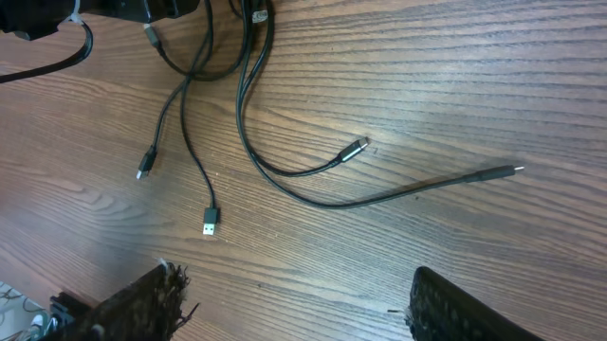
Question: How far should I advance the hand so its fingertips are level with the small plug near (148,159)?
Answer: 28.6 cm

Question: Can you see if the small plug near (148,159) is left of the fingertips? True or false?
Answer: true

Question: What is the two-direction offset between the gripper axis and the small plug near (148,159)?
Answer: left: 19.5 cm, down: 8.0 cm

